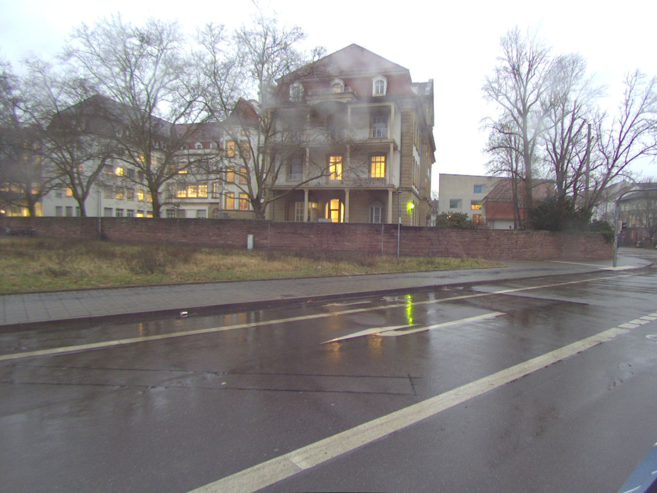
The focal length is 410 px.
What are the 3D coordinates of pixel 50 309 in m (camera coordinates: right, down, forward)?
(-5.11, 1.11, 7.70)

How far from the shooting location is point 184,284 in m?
11.2

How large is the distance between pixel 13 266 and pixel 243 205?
59.3 m

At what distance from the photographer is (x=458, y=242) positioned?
30.3 m

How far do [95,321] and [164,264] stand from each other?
7.27 metres

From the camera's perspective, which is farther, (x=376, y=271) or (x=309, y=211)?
(x=309, y=211)

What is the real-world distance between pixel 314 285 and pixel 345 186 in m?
30.3

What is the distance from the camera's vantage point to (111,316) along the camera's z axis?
7604 millimetres

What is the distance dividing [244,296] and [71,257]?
26.3 ft

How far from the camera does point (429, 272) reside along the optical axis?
56.3 ft

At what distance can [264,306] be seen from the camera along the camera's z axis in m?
9.48

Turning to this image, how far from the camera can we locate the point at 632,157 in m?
32.1

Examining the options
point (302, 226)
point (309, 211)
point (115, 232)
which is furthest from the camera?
point (309, 211)

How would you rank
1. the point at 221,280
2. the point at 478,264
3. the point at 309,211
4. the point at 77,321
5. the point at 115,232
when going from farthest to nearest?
the point at 309,211
the point at 115,232
the point at 478,264
the point at 221,280
the point at 77,321

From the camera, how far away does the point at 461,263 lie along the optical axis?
21794mm

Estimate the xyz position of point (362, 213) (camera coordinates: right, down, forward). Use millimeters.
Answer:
(3689, -3415, 43817)

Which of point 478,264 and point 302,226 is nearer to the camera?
point 478,264

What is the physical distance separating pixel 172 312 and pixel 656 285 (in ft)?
55.1

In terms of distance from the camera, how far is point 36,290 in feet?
30.5

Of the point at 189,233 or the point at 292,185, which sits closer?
the point at 189,233

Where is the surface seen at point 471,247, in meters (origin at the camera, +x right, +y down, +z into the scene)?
(10.83, 0.08, 30.39)

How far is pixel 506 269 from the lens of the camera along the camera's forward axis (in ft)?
65.3

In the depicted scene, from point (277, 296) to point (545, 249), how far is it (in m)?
28.6
